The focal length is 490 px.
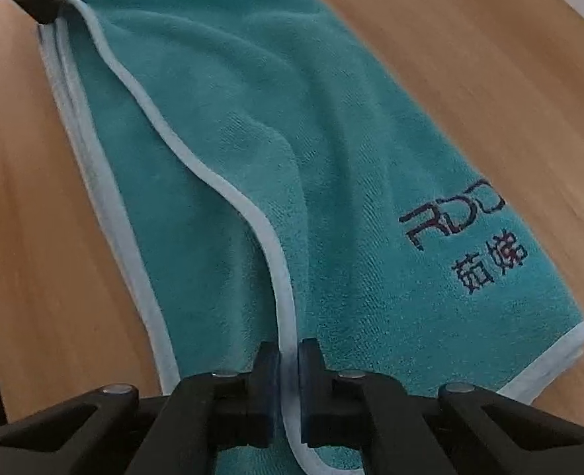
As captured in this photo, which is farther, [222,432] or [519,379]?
[519,379]

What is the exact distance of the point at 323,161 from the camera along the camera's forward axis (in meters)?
0.234

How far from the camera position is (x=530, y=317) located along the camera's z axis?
19.8cm

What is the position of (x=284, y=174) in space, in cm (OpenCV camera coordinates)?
(-0.3, -2.8, 22.1)

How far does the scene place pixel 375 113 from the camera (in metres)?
0.248

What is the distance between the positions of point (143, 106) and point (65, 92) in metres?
0.054

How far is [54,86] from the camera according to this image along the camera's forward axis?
25.1 centimetres

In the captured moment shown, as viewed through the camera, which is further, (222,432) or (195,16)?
(195,16)

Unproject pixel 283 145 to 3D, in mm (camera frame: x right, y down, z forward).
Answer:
(-4, -43, 229)

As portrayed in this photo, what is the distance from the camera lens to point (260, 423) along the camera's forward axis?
0.090 meters

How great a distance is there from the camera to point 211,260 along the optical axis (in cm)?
20.3

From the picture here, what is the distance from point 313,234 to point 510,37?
250 mm

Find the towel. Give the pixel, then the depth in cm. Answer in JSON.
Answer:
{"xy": [247, 126], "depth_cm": 23.6}

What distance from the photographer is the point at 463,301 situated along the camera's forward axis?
0.203 m

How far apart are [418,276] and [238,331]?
0.081 metres

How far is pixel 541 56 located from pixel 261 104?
0.761ft

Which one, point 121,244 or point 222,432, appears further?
point 121,244

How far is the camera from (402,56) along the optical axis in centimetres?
30.2
